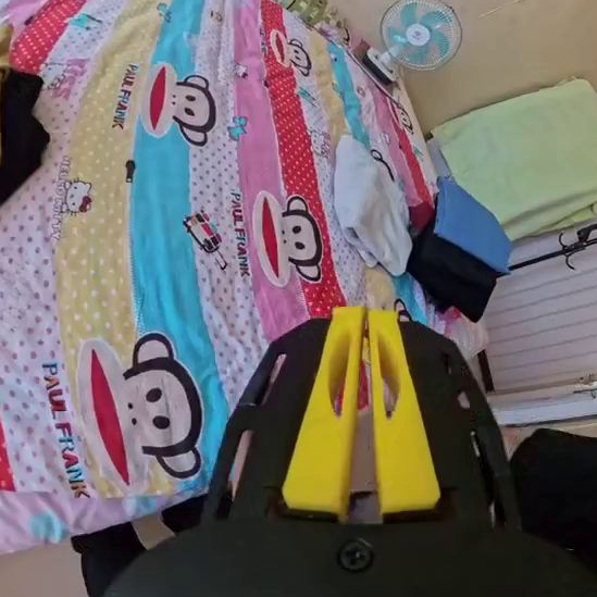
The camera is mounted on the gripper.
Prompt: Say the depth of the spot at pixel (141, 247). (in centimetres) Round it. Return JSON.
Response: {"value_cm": 47}

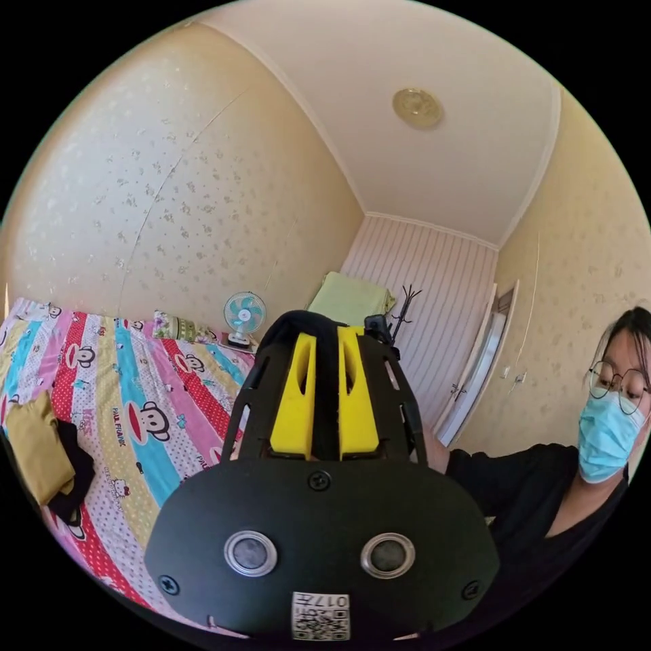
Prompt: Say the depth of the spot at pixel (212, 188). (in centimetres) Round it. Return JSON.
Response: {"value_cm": 106}

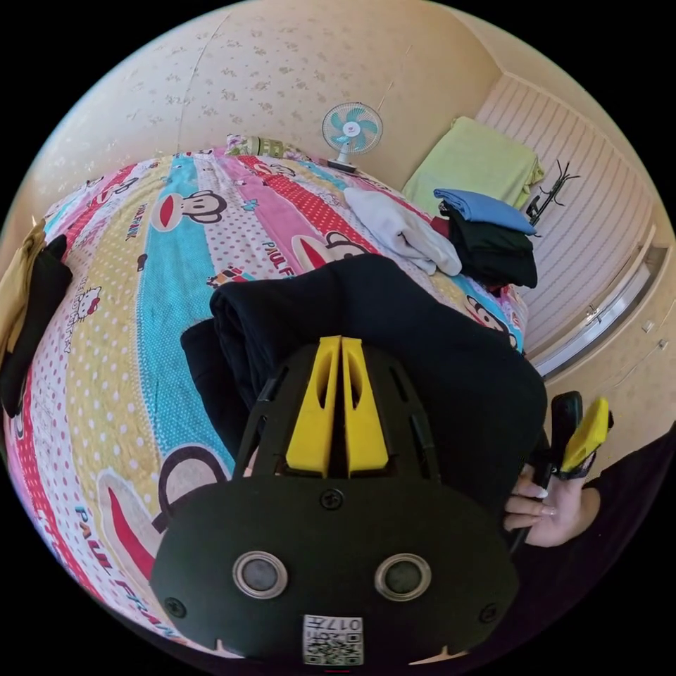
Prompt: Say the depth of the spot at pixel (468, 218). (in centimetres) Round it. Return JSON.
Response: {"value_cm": 43}

